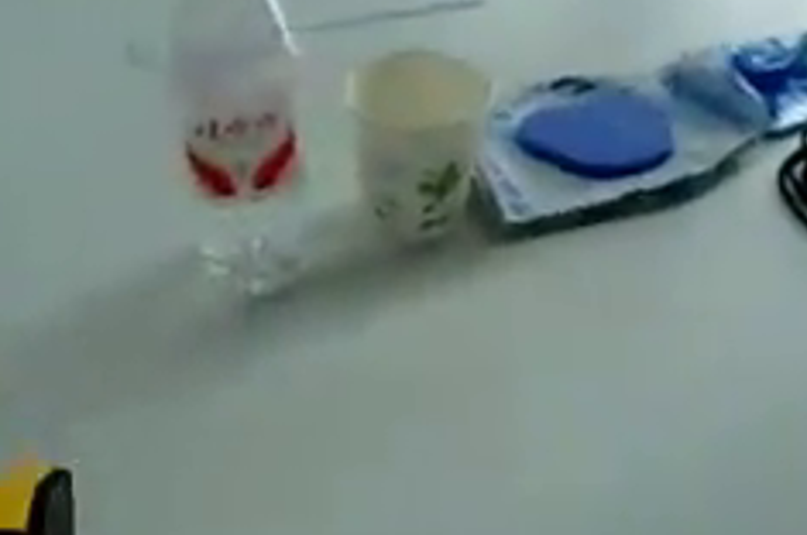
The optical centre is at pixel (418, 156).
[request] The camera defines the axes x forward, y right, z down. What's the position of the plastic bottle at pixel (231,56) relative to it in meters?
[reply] (0.256, -0.086, -0.041)
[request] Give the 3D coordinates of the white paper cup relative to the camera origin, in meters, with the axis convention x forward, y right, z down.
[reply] (0.366, -0.026, -0.033)
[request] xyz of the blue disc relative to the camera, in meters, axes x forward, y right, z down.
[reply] (0.447, 0.087, -0.020)
